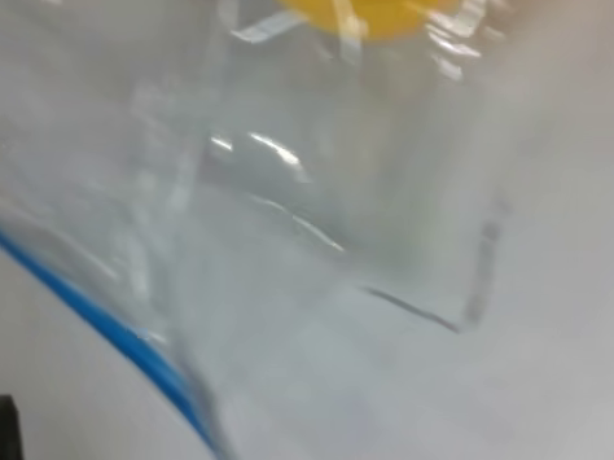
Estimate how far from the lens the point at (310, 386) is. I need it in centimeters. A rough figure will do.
24 cm
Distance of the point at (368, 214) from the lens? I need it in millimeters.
219 mm
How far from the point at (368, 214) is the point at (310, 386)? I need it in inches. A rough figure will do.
2 in
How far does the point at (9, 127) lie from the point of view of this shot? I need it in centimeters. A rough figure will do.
33 cm
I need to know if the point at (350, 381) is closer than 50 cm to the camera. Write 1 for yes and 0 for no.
1
